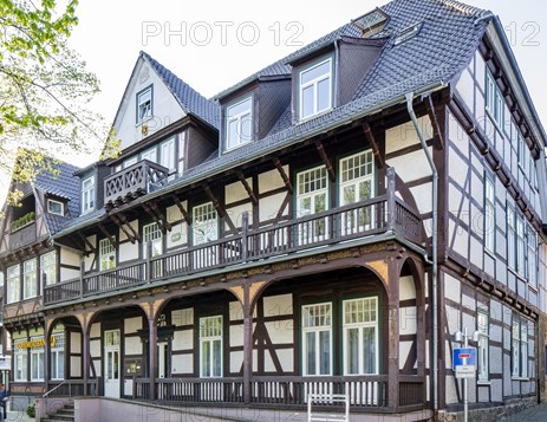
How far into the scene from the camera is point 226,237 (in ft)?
55.4

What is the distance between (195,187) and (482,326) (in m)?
8.88

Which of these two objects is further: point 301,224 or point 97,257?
point 97,257

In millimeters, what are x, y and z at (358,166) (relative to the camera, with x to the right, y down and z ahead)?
(2039, -1080, 15310)

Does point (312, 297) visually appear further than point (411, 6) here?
No

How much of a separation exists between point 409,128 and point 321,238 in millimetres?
3212

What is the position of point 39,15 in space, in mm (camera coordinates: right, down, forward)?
(-3743, -3119, 10024)

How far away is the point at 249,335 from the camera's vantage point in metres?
15.2

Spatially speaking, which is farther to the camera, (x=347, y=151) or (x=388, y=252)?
(x=347, y=151)

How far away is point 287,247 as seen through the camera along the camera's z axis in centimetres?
1465

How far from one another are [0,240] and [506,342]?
24.2 m

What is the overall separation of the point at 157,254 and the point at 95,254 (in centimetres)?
473

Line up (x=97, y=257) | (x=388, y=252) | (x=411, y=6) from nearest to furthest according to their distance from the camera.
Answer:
(x=388, y=252) < (x=411, y=6) < (x=97, y=257)

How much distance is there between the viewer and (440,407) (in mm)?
13749

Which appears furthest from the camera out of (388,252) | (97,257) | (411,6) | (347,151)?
(97,257)

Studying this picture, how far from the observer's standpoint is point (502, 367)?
18.9 meters

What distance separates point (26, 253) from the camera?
95.2ft

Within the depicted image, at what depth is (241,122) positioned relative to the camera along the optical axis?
19.8m

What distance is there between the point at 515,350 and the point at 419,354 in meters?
8.63

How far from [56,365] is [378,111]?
62.9 feet

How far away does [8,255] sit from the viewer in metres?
30.2

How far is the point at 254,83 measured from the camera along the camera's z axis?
1921cm

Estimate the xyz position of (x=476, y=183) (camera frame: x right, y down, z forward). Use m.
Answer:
(5.28, -0.71, 16.67)
